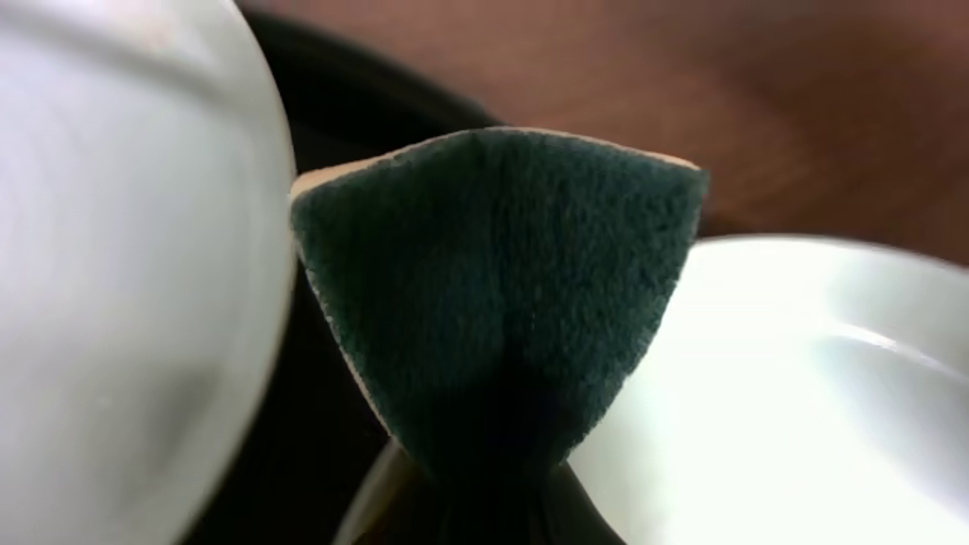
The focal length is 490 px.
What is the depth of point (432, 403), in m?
0.070
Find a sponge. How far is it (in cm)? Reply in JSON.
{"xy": [500, 288], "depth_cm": 6.9}
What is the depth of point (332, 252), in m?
0.067
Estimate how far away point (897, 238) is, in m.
0.179
